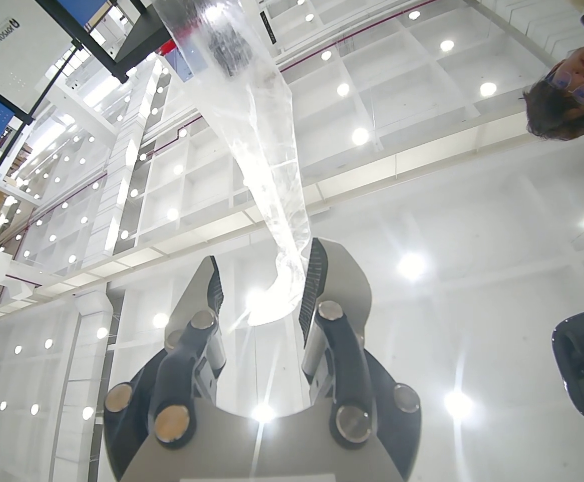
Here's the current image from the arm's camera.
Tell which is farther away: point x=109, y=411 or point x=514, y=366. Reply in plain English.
Point x=514, y=366 is the farther one.

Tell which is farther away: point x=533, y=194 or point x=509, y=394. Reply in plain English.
Point x=533, y=194 is the farther one.

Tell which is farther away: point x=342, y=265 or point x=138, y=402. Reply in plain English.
Point x=342, y=265 is the farther one.

